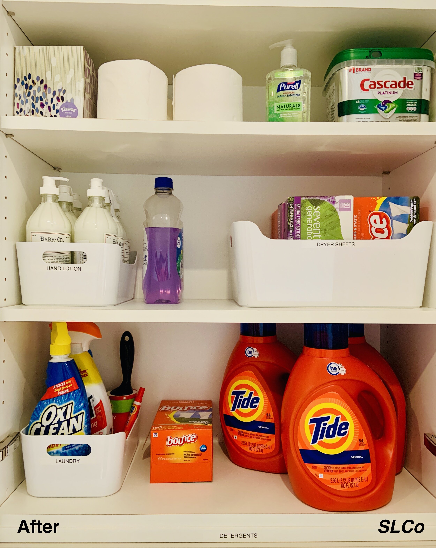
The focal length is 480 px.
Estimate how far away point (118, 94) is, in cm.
77.2
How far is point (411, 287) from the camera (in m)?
0.770
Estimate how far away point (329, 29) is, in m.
0.811
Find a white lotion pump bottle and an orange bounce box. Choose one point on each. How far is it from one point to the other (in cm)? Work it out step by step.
White lotion pump bottle: at (50, 222), depth ≈ 79.2 cm
Orange bounce box: at (182, 442), depth ≈ 83.2 cm
Offset across the image ≈ 43.1 cm
Depth offset = 83.2 - 79.2 = 4.0 cm
Distance = sqrt(offset across the image^2 + depth offset^2) = sqrt(43.1^2 + 4.0^2) = 43.3 cm
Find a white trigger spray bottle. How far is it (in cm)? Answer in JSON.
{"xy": [91, 375], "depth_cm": 87.0}
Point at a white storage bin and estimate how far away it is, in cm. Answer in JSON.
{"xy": [75, 278], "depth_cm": 76.9}
